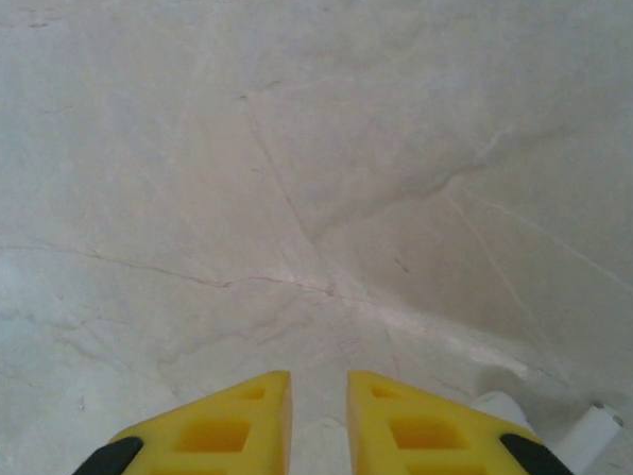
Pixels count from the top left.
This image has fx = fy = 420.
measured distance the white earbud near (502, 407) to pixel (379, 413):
5.1 cm.
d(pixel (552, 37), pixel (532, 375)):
7.5 cm.
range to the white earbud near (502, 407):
10.4 cm.
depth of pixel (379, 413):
7.0 cm.
